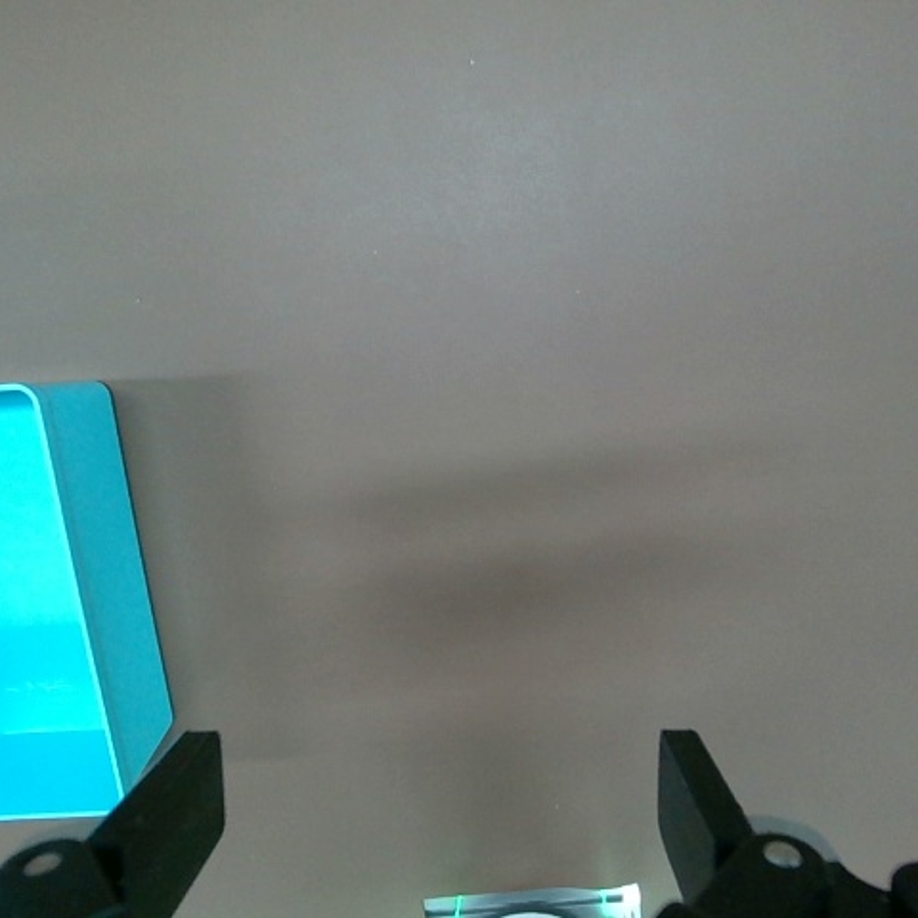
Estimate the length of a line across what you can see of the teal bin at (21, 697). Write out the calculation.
Physical size ≈ 32.9 cm
Edge pixels: (12, 384), (23, 817)
Size in pixels = √((23 − 12)² + (817 − 384)²) = 433 px
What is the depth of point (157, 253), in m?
0.543
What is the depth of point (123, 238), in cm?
54.1
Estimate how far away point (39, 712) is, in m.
0.637
